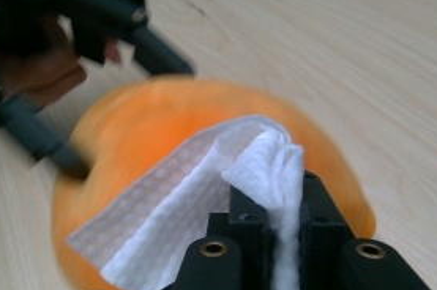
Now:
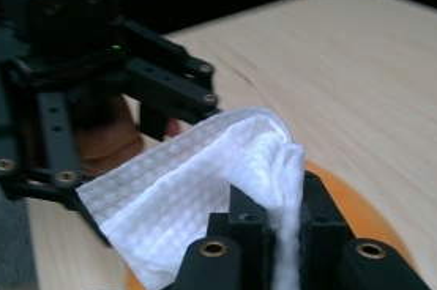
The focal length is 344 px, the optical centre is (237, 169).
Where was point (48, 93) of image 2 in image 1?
moved
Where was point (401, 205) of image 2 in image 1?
[363, 129]
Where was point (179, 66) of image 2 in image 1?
moved
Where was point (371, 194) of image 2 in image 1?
[332, 120]
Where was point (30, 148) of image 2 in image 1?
moved
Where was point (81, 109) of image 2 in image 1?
moved
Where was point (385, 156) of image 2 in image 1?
[348, 81]
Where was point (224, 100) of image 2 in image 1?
[175, 33]
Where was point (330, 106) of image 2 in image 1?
[290, 33]
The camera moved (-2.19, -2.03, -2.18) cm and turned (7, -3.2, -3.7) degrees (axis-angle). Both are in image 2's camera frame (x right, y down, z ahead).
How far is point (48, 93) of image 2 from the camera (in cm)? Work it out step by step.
Same point in image 1: it moved, so can't triangulate
Estimated depth ≈ 14.7 cm
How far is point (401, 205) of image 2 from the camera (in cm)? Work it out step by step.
Same point in image 1: (363, 129)
Lens distortion: small
With the camera's turn undone = (363, 129) rotated by (-7, 3.2, 3.7) degrees = (386, 180)
Shift in y = 180 − 205 = -25 px
Pixels from centre = 180 − 169 = 11 px
Depth = (focal length × move down − pixels from centre × move ahead) ÷ shift = (344 × (-2.03) − 11 × (-2.18)) ÷ (-25) = (-698.32 − (-23.98)) ÷ (-25) = -674.34 ÷ (-25) = 27.0 cm
